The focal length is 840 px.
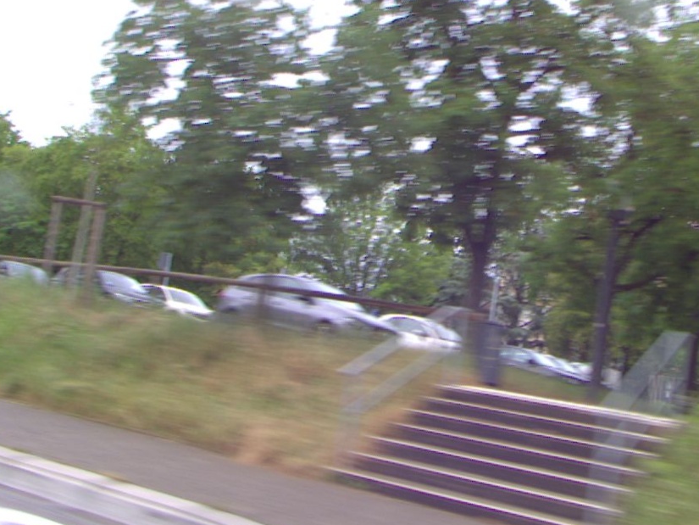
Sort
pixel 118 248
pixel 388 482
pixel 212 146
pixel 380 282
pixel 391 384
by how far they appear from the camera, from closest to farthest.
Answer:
pixel 388 482 < pixel 391 384 < pixel 212 146 < pixel 380 282 < pixel 118 248

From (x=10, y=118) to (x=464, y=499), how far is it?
63.1 m

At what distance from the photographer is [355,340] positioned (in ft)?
38.1

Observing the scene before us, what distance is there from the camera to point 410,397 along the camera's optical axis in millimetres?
9255

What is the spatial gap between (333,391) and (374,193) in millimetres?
3499

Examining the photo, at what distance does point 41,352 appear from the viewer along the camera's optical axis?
12290mm

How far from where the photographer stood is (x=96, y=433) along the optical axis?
9.07 m

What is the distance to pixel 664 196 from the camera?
57.0 feet

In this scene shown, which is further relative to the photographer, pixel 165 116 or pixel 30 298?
pixel 30 298

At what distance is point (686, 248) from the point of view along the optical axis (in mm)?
19701

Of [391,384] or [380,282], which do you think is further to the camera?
[380,282]

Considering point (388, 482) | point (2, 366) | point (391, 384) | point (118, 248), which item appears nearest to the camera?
point (388, 482)

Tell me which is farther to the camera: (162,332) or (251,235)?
(162,332)

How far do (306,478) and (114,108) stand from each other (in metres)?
9.23

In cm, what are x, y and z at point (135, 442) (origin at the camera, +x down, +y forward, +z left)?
(183, 885, 223)

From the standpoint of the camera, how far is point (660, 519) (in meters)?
6.62

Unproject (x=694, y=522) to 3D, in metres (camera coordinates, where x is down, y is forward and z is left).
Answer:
(2.12, 6.73, -2.93)

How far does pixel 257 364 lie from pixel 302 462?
2709mm

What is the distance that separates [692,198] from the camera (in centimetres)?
1662

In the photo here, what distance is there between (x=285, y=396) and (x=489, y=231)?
7.45 m

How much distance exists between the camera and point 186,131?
12.9m

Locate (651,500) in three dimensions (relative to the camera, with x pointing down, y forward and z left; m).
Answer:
(1.99, 6.96, -2.63)

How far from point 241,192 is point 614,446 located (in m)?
5.68
